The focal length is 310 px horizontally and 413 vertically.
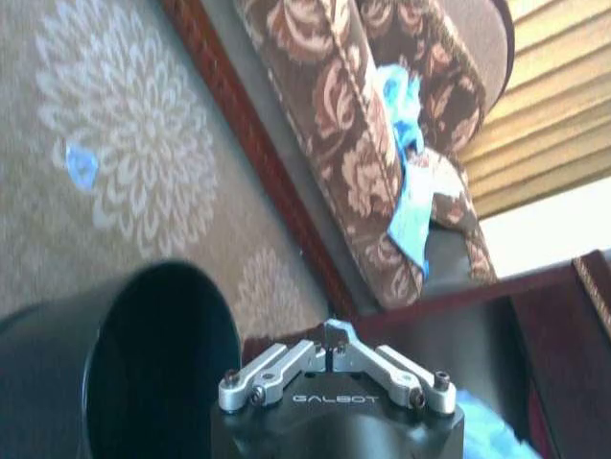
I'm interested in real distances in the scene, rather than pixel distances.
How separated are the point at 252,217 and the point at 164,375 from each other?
0.581 metres

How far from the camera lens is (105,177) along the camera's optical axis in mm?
598

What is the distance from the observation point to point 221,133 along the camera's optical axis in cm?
96.0

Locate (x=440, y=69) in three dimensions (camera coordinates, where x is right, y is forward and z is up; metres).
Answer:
(0.605, 1.391, 0.535)

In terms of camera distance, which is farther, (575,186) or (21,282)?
(575,186)

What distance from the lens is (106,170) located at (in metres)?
0.605

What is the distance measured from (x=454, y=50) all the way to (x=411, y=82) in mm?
295

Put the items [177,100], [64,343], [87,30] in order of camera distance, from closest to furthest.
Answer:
[64,343]
[87,30]
[177,100]

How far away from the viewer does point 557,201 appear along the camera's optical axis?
2.664 meters

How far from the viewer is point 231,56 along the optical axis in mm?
777

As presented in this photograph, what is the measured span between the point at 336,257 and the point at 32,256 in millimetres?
881

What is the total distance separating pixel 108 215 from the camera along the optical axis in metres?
0.590

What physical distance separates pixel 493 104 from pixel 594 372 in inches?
65.01

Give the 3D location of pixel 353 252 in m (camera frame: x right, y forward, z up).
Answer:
(0.156, 1.021, -0.056)

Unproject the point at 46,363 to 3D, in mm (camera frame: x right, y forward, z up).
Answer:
(-254, 308, -99)

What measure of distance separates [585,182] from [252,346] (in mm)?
3149

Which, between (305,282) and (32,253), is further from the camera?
(305,282)

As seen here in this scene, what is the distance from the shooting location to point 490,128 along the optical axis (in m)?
2.644

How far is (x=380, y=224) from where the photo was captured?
0.965 m

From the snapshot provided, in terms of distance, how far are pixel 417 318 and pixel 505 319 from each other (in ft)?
0.579

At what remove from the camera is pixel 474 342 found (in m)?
0.669

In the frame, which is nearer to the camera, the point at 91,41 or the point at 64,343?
the point at 64,343

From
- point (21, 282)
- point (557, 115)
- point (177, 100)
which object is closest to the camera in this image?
point (21, 282)
